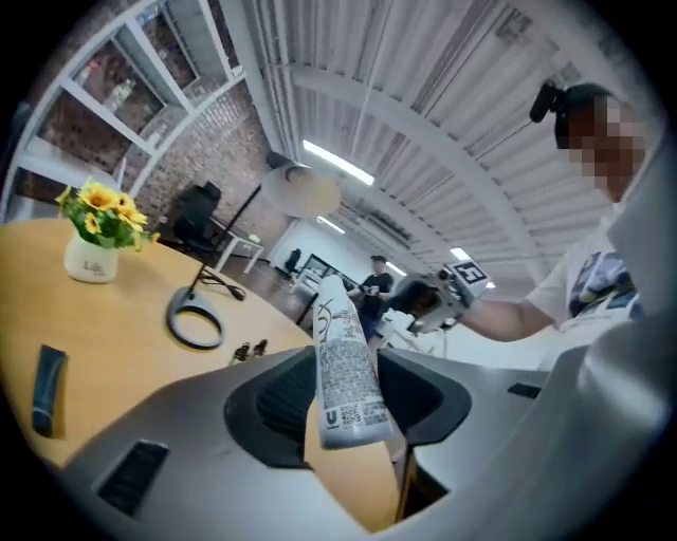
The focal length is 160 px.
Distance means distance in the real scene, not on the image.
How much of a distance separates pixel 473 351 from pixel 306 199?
4343 millimetres

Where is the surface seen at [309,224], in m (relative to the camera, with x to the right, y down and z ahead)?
(-1.111, -1.401, 5.286)

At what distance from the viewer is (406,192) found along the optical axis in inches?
109.37

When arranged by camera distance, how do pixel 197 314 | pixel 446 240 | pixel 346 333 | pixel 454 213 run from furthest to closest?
pixel 446 240 > pixel 454 213 > pixel 197 314 > pixel 346 333

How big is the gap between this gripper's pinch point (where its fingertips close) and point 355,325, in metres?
0.01

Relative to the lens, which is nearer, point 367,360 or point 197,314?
point 367,360

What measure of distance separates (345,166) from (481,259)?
355.4cm

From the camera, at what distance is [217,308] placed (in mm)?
409

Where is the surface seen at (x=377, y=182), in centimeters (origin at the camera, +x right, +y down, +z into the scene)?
(70.3, -167.5, 295.5)

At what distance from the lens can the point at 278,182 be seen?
29.7cm

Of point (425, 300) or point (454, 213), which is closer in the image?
point (425, 300)

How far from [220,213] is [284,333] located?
3.05m

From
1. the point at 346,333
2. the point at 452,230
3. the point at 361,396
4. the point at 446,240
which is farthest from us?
the point at 446,240

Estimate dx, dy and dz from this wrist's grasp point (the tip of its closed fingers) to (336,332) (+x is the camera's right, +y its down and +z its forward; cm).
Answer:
(-1.2, -0.4, 0.1)

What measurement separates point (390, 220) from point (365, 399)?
13.380ft

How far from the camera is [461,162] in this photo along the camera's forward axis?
149.9 centimetres

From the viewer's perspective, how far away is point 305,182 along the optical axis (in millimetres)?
312

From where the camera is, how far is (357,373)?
9.5cm

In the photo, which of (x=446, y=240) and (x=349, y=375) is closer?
(x=349, y=375)

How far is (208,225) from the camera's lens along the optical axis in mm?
1993

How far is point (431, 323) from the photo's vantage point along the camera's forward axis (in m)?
0.20

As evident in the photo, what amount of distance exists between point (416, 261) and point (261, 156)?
485.0 cm

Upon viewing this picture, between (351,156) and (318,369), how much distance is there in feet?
10.66

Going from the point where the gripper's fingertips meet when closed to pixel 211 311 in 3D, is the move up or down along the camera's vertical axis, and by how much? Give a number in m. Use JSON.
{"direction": "down", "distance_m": 0.070}

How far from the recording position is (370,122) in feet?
5.88

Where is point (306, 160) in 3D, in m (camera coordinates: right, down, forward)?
(-0.791, -2.337, 3.110)

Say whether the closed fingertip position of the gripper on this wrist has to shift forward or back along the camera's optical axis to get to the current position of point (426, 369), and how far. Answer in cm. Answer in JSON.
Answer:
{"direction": "back", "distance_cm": 4.2}
